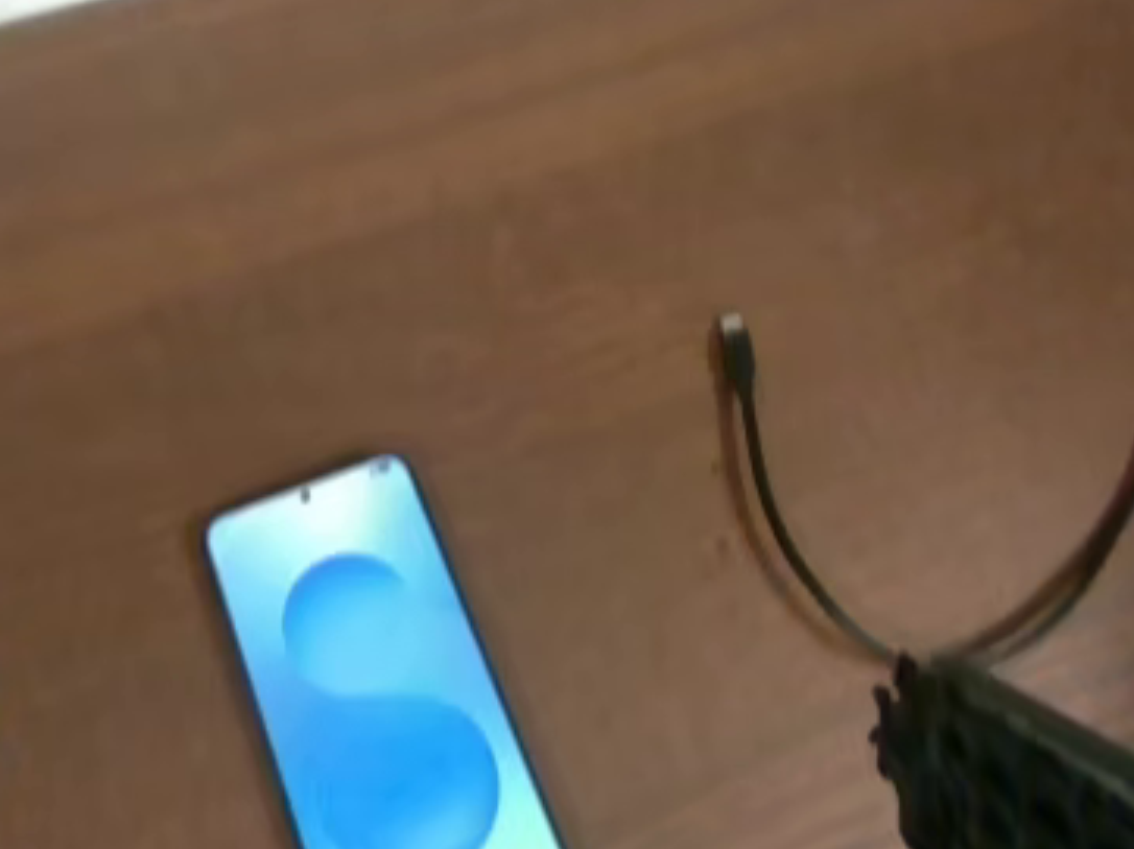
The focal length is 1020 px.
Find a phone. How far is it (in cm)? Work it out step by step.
Location: (411, 791)
Opposite edges: (274, 755), (492, 673)
Size in pixels = sqrt((492 - 274)^2 + (755 - 673)^2) = 233 px
True size ≈ 7.4 cm
Depth = focal length * true size / size in pixels = 1020 * 7.4 / 233 = 32.4 cm
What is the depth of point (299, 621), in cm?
33.8
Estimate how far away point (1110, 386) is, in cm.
39.2
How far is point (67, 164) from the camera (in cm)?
41.2
